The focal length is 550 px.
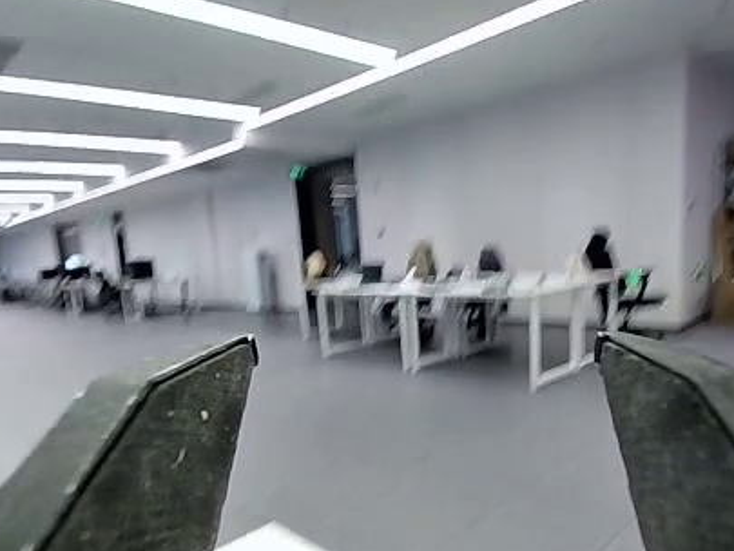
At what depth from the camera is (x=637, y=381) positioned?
0.08 m

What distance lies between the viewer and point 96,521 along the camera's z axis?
6.0 cm

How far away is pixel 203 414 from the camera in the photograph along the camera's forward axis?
0.270 feet

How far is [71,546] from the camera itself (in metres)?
0.06

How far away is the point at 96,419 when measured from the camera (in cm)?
6.7

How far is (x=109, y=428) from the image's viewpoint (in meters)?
0.07

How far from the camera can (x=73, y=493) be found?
0.192ft

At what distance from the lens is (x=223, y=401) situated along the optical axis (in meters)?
0.09

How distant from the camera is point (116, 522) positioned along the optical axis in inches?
2.45
